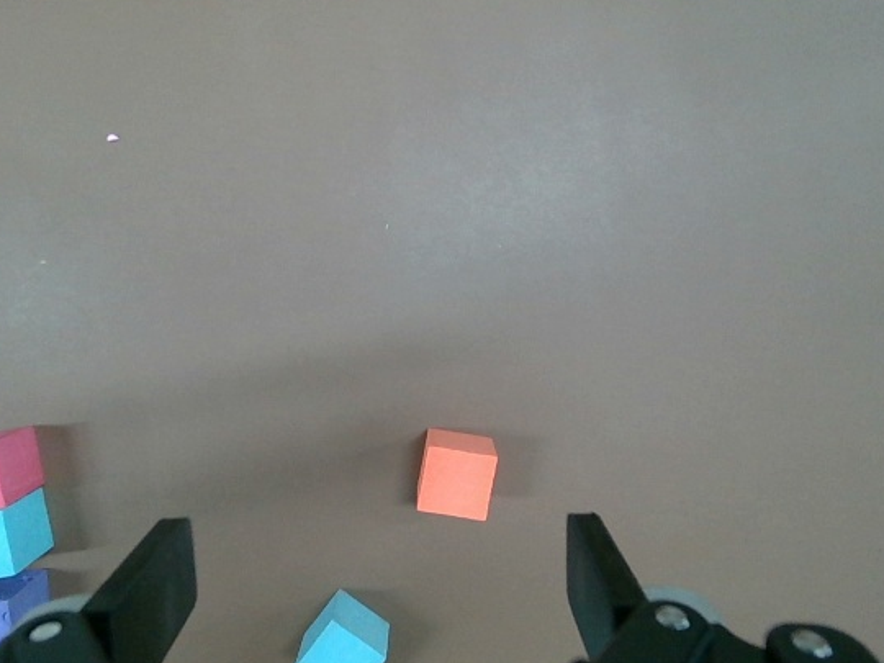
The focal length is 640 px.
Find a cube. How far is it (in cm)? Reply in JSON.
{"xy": [459, 465], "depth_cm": 55.1}
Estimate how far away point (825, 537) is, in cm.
60.9
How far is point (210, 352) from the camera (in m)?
0.606
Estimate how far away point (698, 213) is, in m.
0.593
